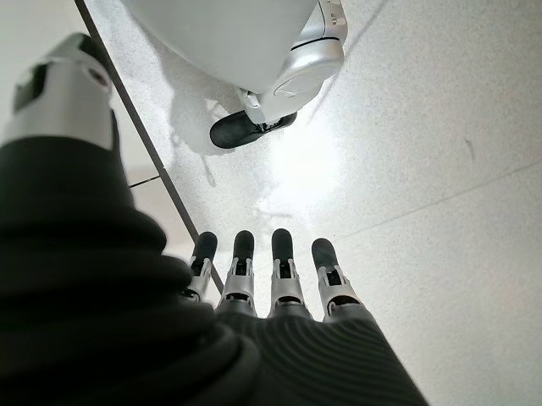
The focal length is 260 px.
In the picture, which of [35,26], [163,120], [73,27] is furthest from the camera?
[163,120]

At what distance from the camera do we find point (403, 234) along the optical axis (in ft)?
2.03

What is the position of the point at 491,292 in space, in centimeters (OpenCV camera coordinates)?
(56.7, 24.8, 64.7)

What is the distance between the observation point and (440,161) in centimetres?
59.1

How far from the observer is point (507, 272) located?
0.64 m

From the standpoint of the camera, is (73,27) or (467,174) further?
(467,174)

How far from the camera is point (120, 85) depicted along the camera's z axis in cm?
54.8

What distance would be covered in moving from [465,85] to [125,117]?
0.67m

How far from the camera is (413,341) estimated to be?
66.0 centimetres

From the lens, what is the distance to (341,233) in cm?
61.5

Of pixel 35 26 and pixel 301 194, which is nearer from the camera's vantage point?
pixel 35 26

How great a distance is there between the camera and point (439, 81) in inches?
22.16

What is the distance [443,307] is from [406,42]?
0.60 metres

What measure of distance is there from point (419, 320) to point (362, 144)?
0.45 m

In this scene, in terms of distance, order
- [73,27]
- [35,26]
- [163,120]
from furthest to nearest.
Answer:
[163,120]
[73,27]
[35,26]

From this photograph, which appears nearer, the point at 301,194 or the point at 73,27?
the point at 73,27

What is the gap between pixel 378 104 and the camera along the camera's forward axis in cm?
56.8

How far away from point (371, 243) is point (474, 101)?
365 mm

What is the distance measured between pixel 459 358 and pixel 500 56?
27.48 inches

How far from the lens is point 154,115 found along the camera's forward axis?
560 millimetres

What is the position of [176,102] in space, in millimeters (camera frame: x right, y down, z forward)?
(-158, -178, 558)

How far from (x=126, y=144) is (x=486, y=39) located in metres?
0.72

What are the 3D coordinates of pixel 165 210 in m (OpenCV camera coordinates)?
(-0.149, 0.038, 0.456)
